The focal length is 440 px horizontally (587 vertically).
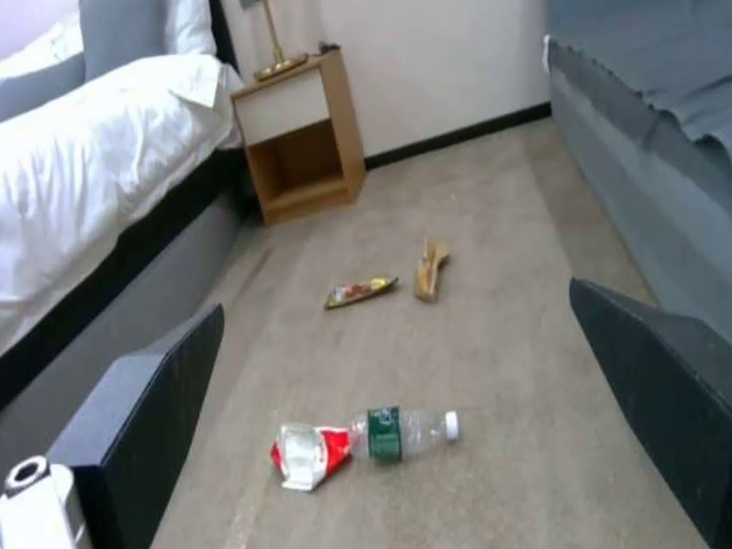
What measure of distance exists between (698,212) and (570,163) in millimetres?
934

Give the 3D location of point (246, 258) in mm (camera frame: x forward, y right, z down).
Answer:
(1662, -455, -47)

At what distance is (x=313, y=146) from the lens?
200.2 centimetres

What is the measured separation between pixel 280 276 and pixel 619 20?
113.9 cm

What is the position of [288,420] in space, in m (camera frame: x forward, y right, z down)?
(0.885, -0.157, 0.220)

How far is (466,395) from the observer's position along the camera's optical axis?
31.02 inches

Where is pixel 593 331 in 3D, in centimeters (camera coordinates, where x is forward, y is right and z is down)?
(12.2, 6.3, 1.2)

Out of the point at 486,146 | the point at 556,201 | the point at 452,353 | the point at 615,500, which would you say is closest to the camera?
the point at 615,500

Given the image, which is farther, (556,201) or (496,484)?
(556,201)

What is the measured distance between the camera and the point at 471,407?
76.3 centimetres

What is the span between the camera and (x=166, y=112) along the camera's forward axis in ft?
4.45

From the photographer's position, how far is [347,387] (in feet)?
2.99

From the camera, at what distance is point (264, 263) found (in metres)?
1.56

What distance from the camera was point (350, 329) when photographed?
42.15 inches

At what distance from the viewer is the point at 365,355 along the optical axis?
0.97m

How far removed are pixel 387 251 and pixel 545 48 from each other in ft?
2.35

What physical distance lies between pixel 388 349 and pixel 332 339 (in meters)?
0.16

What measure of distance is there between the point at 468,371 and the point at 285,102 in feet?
3.75

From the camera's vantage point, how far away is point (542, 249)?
1.07m

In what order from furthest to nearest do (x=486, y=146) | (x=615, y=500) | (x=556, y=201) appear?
(x=486, y=146) → (x=556, y=201) → (x=615, y=500)

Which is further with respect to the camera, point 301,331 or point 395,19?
point 395,19

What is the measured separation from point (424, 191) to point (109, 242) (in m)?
1.02
